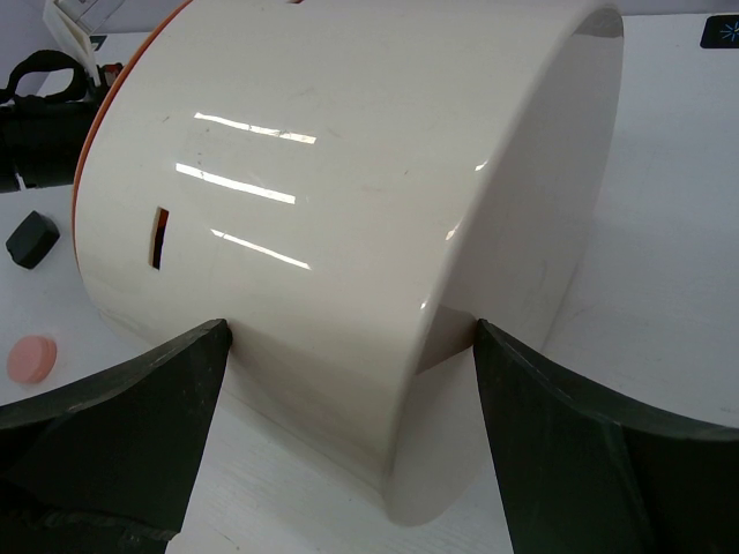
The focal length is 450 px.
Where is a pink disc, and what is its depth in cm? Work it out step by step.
Pixel: (31, 358)
Endpoints: (31, 336), (31, 382)
Size in pixels = 382 − 336 = 46 px
Real size ≈ 5.4 cm
Depth = focal length × real size / size in pixels = 450 × 5.4 / 46 = 52.8 cm
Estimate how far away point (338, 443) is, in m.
0.139
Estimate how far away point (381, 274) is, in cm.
11.7
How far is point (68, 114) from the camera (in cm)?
30.3
